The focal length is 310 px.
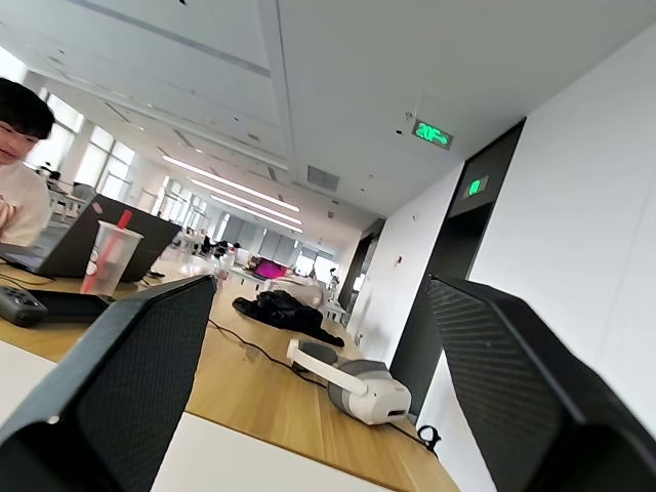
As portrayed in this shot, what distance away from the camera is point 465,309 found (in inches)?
3.12

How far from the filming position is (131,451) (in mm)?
62

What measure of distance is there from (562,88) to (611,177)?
34.42 inches

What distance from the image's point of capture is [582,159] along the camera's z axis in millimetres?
1465

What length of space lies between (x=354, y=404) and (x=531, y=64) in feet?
6.89

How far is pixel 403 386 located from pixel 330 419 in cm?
16.2

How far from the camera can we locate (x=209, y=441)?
36.0 centimetres

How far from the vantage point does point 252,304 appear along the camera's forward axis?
1.24 meters

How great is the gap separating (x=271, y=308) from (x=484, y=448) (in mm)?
1208

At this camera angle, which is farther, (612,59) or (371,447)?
(612,59)

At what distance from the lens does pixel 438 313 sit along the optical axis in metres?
0.10

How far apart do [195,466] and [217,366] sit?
0.932ft

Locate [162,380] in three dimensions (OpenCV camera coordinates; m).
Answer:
(-0.038, 0.027, 0.073)

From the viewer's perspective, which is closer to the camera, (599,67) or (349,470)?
(349,470)

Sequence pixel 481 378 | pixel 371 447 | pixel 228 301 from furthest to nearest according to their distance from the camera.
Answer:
pixel 228 301, pixel 371 447, pixel 481 378

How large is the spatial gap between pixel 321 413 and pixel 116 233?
568 mm

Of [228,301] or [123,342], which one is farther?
[228,301]

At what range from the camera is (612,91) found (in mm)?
1424

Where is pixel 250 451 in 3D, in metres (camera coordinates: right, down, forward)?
(-0.088, 0.221, 0.370)

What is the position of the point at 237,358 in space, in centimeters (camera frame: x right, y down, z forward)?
(-18.8, 20.0, 67.0)

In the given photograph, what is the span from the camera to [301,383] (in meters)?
0.66

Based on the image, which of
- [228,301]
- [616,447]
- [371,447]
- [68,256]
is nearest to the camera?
[616,447]

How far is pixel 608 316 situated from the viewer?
1.07 m
